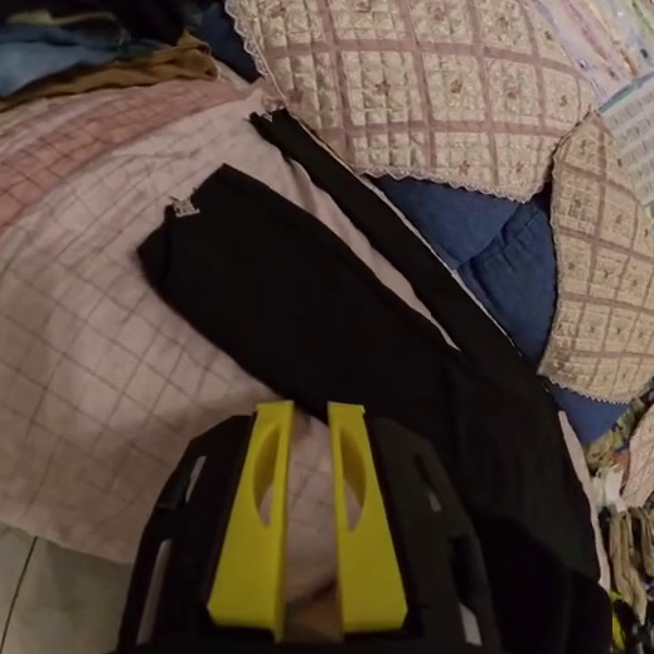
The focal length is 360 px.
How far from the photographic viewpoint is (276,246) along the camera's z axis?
1.313 ft

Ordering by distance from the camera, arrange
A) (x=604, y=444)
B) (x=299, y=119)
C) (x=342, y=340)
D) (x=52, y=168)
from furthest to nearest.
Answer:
(x=604, y=444) > (x=299, y=119) > (x=342, y=340) > (x=52, y=168)

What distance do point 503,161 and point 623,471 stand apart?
6.225 ft

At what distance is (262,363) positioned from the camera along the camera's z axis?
11.57 inches

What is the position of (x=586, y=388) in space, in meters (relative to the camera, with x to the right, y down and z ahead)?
(1.123, 0.208, 1.288)

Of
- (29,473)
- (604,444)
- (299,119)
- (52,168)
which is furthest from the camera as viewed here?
(604,444)

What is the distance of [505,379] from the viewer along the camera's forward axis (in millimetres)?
805

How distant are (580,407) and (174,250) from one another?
1.741m

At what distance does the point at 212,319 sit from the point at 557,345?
1.320m

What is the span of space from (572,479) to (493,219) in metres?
0.835

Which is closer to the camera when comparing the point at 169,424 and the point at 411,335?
the point at 169,424

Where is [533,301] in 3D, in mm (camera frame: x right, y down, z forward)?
(714, -115, 1134)

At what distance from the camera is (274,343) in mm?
316

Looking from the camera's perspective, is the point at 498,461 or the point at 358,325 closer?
the point at 358,325

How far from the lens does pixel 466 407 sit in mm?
505

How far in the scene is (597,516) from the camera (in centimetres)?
132.3

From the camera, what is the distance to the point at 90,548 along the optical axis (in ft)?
0.906

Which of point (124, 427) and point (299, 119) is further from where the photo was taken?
point (299, 119)

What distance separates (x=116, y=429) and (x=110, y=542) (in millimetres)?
162

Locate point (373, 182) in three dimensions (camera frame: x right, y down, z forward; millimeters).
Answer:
(129, -405, 961)

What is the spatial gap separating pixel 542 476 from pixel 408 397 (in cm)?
49.7

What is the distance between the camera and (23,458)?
200mm

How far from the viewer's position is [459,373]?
0.559 m
